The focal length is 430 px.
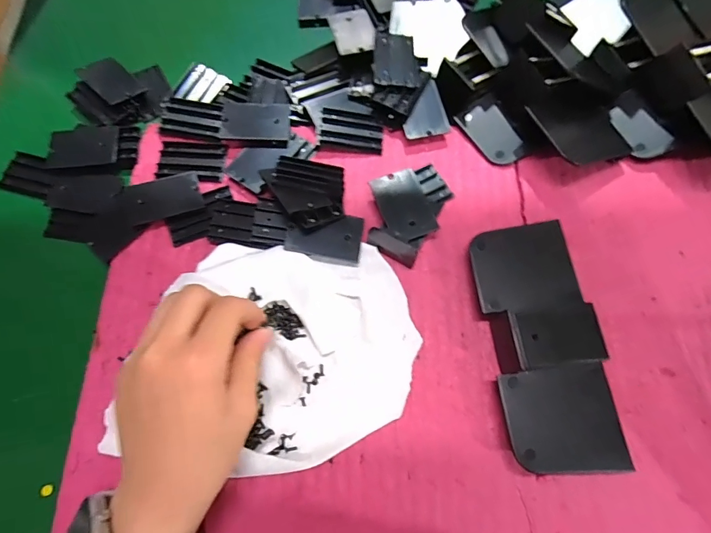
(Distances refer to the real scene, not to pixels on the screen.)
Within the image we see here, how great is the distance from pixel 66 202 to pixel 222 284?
14.7cm

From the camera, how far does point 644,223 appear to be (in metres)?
0.334

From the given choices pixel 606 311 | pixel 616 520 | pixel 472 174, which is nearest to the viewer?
pixel 616 520

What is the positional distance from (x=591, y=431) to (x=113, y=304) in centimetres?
33.3

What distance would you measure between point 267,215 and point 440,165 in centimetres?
14.7

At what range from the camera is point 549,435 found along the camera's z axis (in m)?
0.266

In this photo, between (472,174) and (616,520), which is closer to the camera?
(616,520)

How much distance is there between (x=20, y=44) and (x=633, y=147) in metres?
0.548

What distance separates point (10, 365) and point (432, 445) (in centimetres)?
36.6

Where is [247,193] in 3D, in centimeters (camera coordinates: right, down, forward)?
(-8.6, -5.8, 33.5)

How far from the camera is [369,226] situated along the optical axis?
1.087 ft

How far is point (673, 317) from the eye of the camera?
1.022 feet

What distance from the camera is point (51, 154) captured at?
33.7 centimetres

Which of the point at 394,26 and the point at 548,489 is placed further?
the point at 394,26

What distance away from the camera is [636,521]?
26.9 cm

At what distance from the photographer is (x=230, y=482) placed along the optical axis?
0.869 feet

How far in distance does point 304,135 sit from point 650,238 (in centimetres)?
28.2

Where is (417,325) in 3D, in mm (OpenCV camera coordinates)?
(44, 42, 306)

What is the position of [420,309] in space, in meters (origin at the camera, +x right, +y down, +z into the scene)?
(0.046, 0.031, 0.310)

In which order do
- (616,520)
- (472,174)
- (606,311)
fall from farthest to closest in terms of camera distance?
(472,174), (606,311), (616,520)

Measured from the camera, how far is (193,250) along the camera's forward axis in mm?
321

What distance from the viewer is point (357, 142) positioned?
34.7cm

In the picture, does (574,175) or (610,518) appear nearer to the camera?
(610,518)
